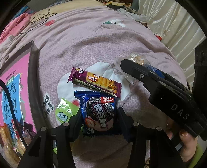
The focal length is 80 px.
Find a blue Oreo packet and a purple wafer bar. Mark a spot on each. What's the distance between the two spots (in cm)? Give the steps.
Blue Oreo packet: at (99, 115), depth ≈ 10.2 cm
Purple wafer bar: at (95, 82), depth ≈ 11.8 cm
Offset across the image ≈ 4.5 cm
Depth offset = 11.8 - 10.2 = 1.6 cm
Total distance = √(offset across the image² + depth offset²) = √(4.5² + 1.6²) = 4.8 cm
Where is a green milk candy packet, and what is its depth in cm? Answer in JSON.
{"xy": [64, 112], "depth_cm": 11.3}
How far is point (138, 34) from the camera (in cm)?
17.8
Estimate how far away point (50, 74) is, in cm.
13.0
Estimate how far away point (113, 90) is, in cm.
12.3
